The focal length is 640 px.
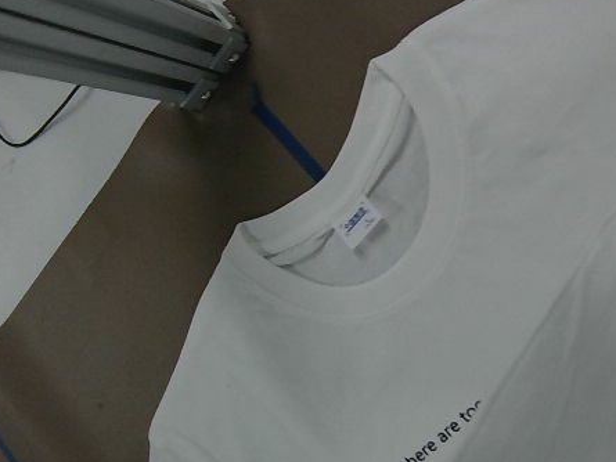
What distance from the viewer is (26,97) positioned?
684 millimetres

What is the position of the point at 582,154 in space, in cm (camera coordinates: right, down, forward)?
(15.5, -4.3, 35.5)

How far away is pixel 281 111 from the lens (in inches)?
17.21

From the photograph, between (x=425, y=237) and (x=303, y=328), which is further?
(x=303, y=328)

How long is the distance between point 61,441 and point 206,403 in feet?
0.519

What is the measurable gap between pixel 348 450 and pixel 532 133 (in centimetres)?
23.8

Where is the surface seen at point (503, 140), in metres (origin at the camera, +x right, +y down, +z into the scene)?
(0.115, -0.054, 0.375)

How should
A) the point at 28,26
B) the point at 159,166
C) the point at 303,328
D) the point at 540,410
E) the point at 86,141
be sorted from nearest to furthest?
1. the point at 540,410
2. the point at 28,26
3. the point at 303,328
4. the point at 159,166
5. the point at 86,141

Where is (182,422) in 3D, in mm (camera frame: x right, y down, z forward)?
(-97, 147, 491)

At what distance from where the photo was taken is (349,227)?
42.1cm

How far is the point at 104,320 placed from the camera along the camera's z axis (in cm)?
51.8

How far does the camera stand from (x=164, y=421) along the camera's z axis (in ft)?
1.635

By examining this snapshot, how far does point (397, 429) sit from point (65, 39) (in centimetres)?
29.9

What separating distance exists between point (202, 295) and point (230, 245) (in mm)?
46

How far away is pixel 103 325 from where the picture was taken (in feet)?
1.700

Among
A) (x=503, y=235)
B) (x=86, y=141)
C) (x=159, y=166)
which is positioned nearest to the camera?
(x=503, y=235)

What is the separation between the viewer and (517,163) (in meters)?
0.372

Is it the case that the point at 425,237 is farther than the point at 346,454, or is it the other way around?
the point at 346,454

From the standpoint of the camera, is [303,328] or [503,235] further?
[303,328]

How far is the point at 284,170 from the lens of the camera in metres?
0.440

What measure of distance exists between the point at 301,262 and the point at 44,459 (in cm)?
30.9

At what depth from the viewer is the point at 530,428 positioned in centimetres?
23.9

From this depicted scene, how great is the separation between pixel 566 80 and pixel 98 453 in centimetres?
45.1
